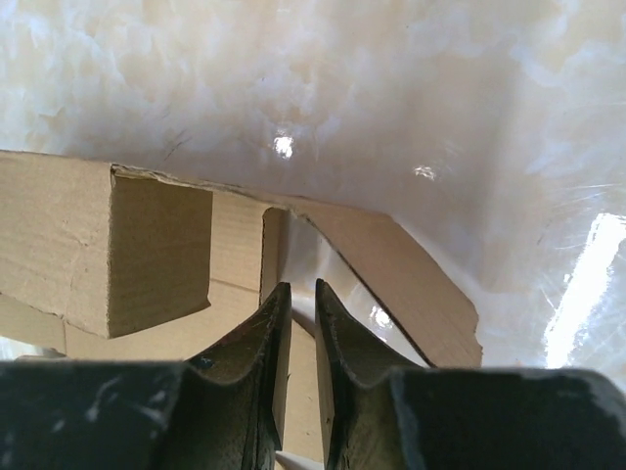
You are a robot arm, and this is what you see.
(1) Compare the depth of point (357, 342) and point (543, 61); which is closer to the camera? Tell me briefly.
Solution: Point (357, 342), by the look of it.
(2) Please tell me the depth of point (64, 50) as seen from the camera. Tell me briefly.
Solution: Point (64, 50) sits about 22.9 cm away.
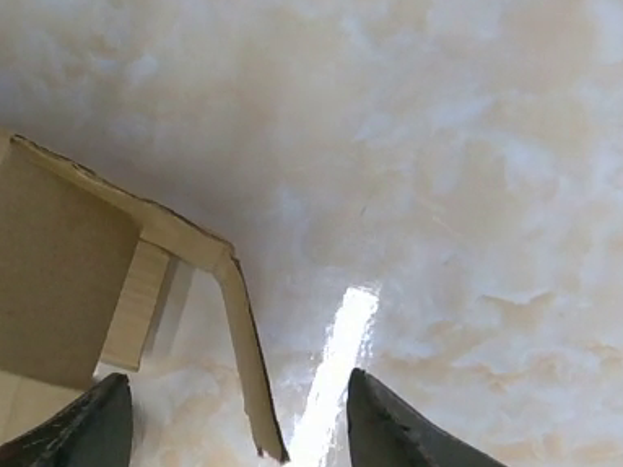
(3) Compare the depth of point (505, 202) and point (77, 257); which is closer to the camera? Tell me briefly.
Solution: Point (77, 257), by the look of it.
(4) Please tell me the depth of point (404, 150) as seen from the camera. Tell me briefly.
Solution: Point (404, 150) sits about 24.0 cm away.
